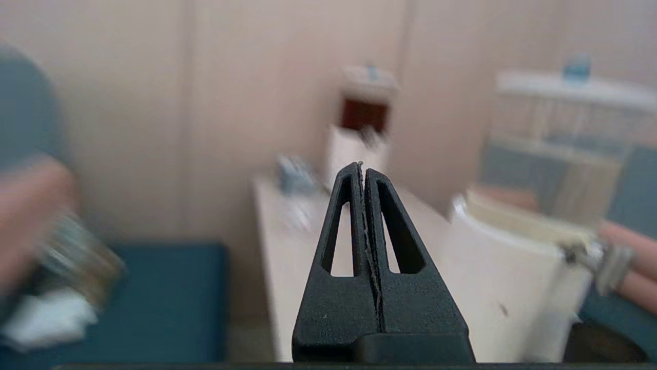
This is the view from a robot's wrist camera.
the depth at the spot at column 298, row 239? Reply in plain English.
From the lens, the spot at column 298, row 239 is about 0.84 m away.
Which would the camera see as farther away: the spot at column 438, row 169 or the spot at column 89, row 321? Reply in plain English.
Between the spot at column 438, row 169 and the spot at column 89, row 321, the object deeper in the scene is the spot at column 438, row 169.
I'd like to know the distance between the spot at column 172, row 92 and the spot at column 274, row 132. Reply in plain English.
A string stretched from the spot at column 172, row 92 to the spot at column 274, row 132 would measure 0.39 m.
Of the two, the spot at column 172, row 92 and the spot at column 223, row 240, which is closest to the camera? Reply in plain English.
Comparing how far the spot at column 172, row 92 and the spot at column 223, row 240 are from the camera, the nearer is the spot at column 172, row 92.
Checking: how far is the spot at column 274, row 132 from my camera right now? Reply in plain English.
The z-distance from the camera to the spot at column 274, row 132 is 1.34 m.
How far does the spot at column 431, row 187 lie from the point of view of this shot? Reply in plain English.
Measured from the camera, the spot at column 431, row 187 is 1.63 m away.
